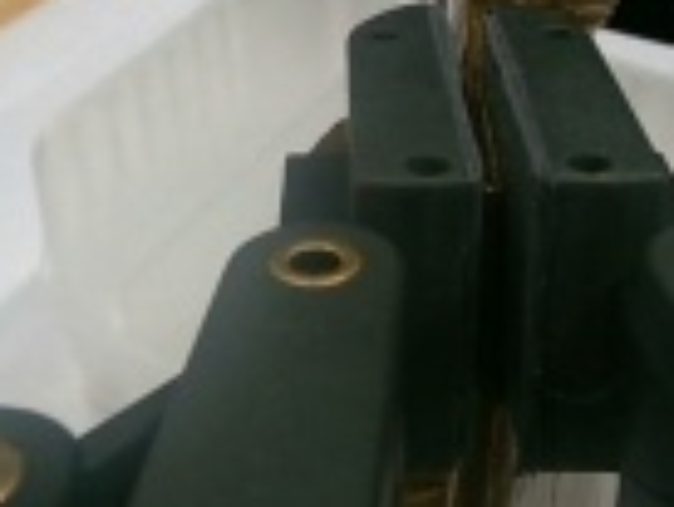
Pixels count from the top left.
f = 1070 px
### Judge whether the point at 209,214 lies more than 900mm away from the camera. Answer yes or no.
no

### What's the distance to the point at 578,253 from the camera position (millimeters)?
83

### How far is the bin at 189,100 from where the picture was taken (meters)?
0.359

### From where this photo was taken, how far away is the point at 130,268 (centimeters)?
34.8

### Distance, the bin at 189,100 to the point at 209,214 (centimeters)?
4.2

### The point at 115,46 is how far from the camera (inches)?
20.4

